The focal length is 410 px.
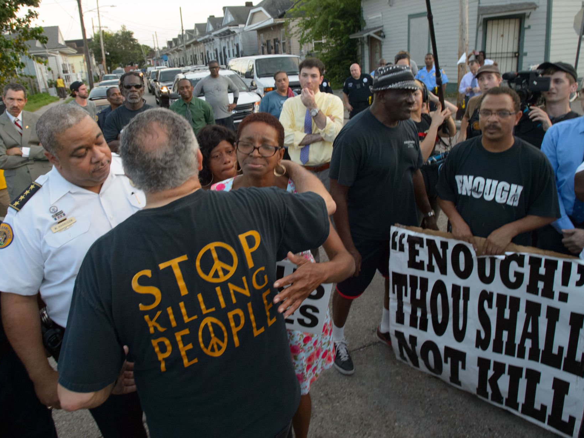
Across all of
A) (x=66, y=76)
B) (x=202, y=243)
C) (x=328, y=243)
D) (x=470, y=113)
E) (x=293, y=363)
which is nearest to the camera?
(x=202, y=243)

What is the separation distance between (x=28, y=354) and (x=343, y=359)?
209 centimetres

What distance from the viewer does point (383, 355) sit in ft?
10.6

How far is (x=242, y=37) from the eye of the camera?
46092 mm

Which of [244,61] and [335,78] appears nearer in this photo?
[244,61]

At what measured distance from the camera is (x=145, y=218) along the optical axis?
1.25m

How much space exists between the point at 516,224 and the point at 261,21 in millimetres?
42847

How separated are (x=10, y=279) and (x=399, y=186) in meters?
2.32

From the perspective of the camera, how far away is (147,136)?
127 cm

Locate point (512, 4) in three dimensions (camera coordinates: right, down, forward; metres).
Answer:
(8.21, -8.02, 15.38)

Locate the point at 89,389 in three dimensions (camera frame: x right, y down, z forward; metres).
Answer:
(-0.61, 0.52, 1.25)

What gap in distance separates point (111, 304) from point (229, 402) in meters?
0.51

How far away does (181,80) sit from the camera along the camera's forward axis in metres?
6.62

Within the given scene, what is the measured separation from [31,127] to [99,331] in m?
4.53

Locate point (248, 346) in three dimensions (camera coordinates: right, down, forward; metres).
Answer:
(-0.15, 0.43, 1.41)

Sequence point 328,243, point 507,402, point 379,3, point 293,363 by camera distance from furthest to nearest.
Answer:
1. point 379,3
2. point 507,402
3. point 293,363
4. point 328,243

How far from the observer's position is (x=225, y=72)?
1388cm

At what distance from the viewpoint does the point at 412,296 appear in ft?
9.43

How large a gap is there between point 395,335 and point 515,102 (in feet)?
5.78

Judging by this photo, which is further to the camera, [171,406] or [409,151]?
[409,151]

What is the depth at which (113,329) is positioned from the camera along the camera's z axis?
1260mm

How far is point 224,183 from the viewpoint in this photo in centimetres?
243

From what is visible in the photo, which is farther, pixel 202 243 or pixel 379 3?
pixel 379 3
